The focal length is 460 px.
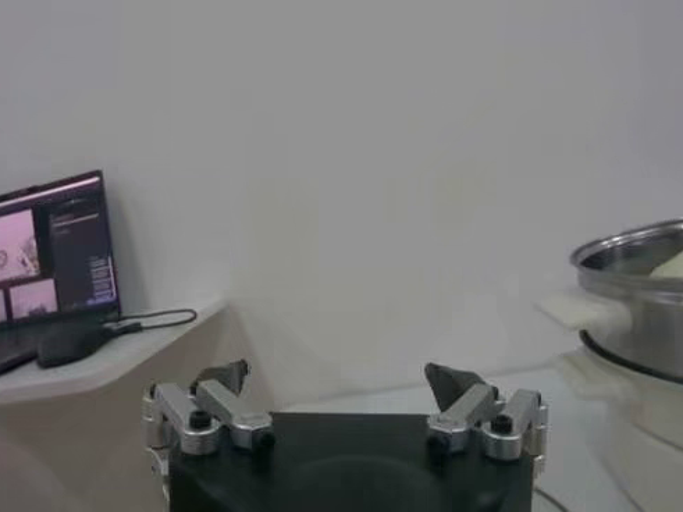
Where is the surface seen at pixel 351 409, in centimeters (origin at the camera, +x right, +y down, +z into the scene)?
(1.4, 23.8, 70.9)

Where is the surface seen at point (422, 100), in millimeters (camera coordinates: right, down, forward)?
(122, -236, 705)

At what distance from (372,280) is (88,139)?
0.568 m

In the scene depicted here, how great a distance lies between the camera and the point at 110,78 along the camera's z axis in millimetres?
783

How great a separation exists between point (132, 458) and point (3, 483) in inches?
12.30

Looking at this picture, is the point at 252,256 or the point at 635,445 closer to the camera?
the point at 635,445

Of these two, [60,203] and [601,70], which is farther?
[60,203]

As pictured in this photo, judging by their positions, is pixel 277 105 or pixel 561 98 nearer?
pixel 561 98

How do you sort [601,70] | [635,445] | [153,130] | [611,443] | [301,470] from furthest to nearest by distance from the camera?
[153,130] → [601,70] → [611,443] → [635,445] → [301,470]

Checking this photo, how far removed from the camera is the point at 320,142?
73.6 centimetres

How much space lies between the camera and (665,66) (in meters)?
0.647

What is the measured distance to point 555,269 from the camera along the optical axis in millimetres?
698

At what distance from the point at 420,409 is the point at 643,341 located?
1.227 feet

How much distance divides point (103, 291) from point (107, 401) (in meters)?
0.224

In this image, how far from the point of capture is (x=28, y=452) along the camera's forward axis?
2.882ft

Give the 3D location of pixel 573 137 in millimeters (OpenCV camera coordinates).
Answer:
(336, -172, 676)

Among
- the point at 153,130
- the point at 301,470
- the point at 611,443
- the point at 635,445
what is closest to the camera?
the point at 301,470

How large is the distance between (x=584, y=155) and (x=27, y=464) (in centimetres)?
115.3

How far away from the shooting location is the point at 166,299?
0.809m

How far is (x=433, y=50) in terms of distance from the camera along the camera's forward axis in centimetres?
69.5

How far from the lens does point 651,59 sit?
0.649 metres

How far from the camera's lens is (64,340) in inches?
20.86

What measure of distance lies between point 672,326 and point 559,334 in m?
0.412
